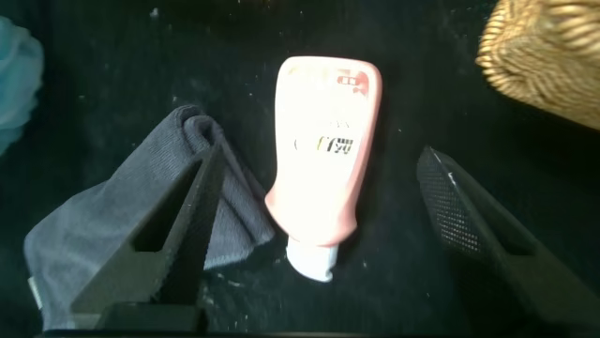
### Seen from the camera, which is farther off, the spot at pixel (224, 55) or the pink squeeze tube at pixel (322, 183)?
spot at pixel (224, 55)

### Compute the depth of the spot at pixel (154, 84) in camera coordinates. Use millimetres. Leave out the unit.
201

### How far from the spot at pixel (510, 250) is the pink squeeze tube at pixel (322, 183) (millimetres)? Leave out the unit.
87

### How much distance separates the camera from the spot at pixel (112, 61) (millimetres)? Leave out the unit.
207

